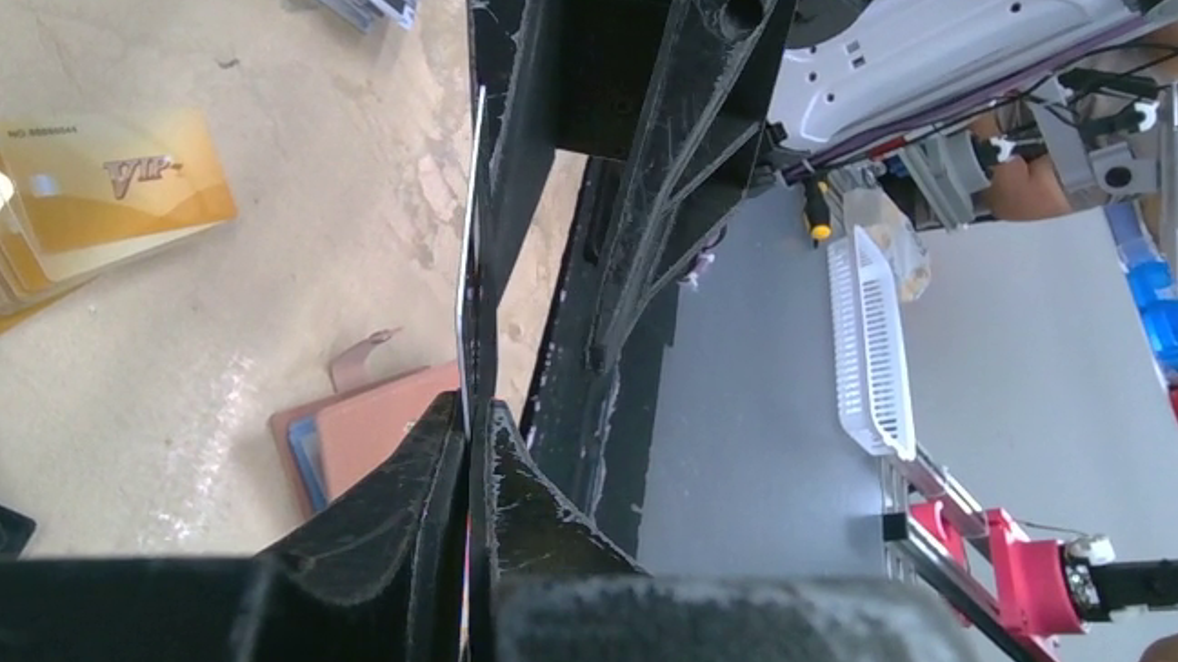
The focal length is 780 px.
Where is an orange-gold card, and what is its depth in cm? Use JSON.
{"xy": [119, 179], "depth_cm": 31.3}
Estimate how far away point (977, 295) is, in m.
2.21
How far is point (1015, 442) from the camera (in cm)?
212.4
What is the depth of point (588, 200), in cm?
61.3
